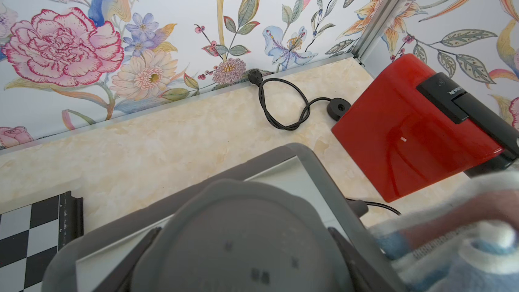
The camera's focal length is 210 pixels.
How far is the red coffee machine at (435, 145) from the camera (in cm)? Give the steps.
Actual span: about 21.1 cm
Opposite edges: (392, 200), (474, 97)
Span in pixels = sqrt((474 - 392)^2 + (200 - 97)^2) = 132 px
Distance = focal length * actual span / span in pixels = 210 * 21.1 / 132 = 33.6 cm
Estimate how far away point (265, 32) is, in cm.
47.8
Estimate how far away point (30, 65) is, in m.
0.32
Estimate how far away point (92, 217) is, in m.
0.34
